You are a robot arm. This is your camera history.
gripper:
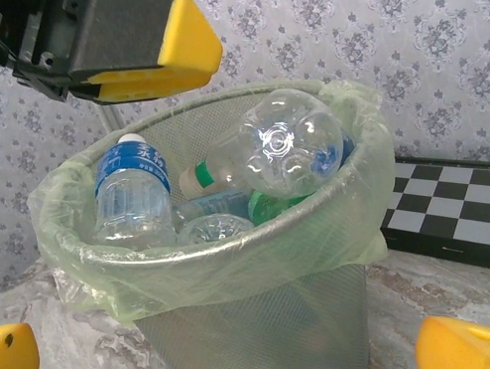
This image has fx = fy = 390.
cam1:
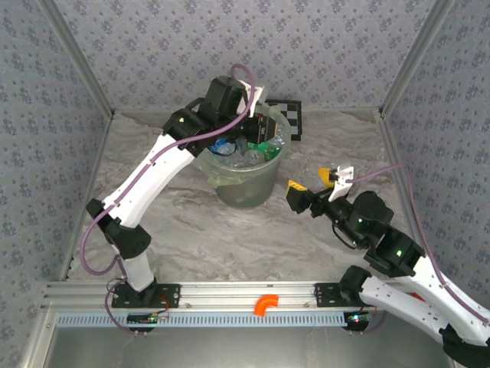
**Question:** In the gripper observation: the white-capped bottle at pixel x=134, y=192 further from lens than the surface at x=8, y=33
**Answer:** Yes.

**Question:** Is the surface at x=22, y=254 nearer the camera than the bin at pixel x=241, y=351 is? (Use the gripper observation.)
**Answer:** No.

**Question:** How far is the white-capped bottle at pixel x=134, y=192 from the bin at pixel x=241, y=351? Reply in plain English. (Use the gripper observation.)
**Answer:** Around 14.2 centimeters.

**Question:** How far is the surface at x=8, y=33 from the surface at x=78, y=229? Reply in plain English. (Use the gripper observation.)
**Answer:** Around 16.0 centimeters.

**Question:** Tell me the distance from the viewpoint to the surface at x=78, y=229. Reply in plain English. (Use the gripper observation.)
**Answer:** The surface at x=78, y=229 sits about 27.3 centimeters away.

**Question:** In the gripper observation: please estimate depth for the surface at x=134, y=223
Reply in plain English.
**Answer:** I'd say 26.6 centimeters.

